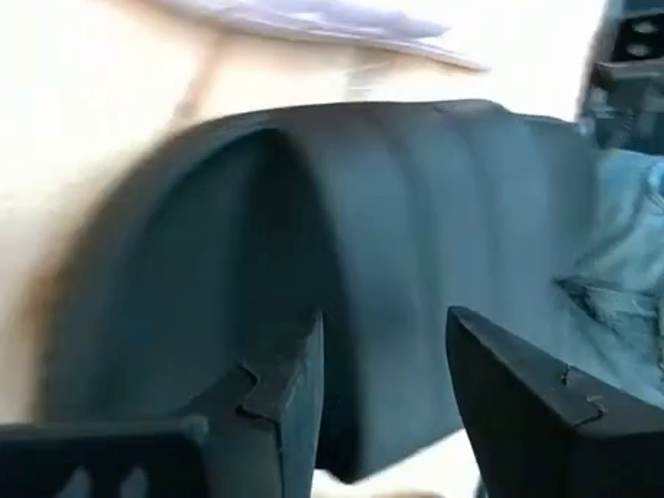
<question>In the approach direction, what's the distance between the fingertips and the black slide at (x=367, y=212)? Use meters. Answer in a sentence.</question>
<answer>To be level with the black slide at (x=367, y=212), the gripper must still advance 0.022 meters.</answer>
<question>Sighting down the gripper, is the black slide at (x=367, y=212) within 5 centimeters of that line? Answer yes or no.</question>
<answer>Yes</answer>
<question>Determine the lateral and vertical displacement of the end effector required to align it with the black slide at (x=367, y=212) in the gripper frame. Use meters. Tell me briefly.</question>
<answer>Move 0.004 meters to the left and 0.020 meters up.</answer>
